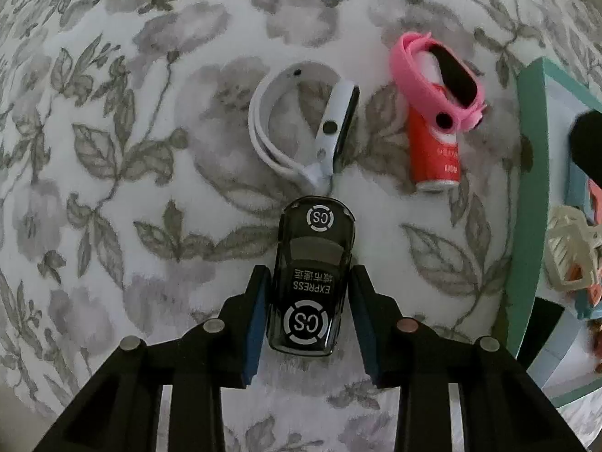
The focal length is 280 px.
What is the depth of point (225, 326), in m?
0.076
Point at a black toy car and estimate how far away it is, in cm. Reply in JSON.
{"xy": [306, 297], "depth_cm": 10.4}
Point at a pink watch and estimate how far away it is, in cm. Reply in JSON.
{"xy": [453, 107], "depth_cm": 10.7}
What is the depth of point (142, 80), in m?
0.139
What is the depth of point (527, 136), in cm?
13.2
